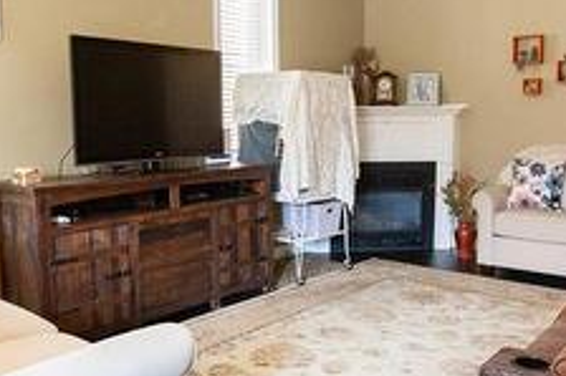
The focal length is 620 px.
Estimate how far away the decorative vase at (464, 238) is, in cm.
491.8
